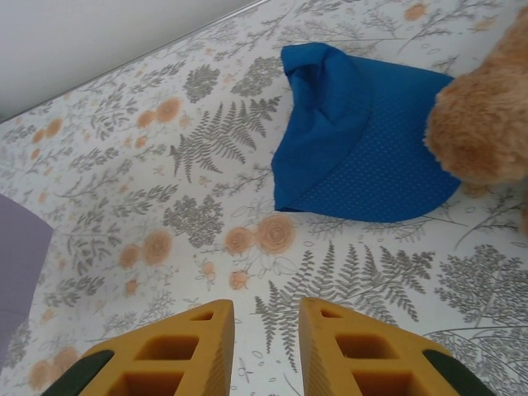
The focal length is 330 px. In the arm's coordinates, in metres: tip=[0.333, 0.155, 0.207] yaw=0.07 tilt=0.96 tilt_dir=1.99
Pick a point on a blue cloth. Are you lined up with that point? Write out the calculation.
Blue cloth: at (362, 148)
Where the gripper would land if lowered straight down: (374, 331)
Gap right in the image ≈ 0.016 m, after correcting for the viewing angle (in raw pixels, the point is left of the landing spot)
Gap up in the image ≈ 0.133 m
Image right, in the arm's axes = (cos(yaw), sin(yaw)) = (cos(0.07), sin(0.07)) = (0.998, 0.070)
Image up, in the arm's axes = (-sin(yaw), cos(yaw)) = (-0.070, 0.998)
Move = gap right × image right + gap up × image up = 0.016 × (0.998, 0.070) + 0.133 × (-0.070, 0.998) = (0.007, 0.134) m
New position = tip + move = (0.333, 0.155) + (0.007, 0.134) = (0.340, 0.289) m
Distance to move = √(0.007² + 0.134²) = 0.134 m
Lined up (within 0.02 m)? 0.134 ≥ 0.02, so no
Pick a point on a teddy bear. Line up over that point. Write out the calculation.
Teddy bear: at (487, 115)
Where the gripper would land if lowered straight down: (374, 331)
Gap right in the image ≈ 0.087 m
Gap up in the image ≈ 0.099 m
Image right, in the arm's axes = (cos(yaw), sin(yaw)) = (cos(0.07), sin(0.07)) = (0.998, 0.070)
Image up, in the arm's axes = (-sin(yaw), cos(yaw)) = (-0.070, 0.998)
Move = gap right × image right + gap up × image up = 0.087 × (0.998, 0.070) + 0.099 × (-0.070, 0.998) = (0.080, 0.105) m
New position = tip + move = (0.333, 0.155) + (0.080, 0.105) = (0.413, 0.260) m
Distance to move = √(0.080² + 0.105²) = 0.132 m
Already lined up (within 0.02 m)? 0.132 ≥ 0.02, so no
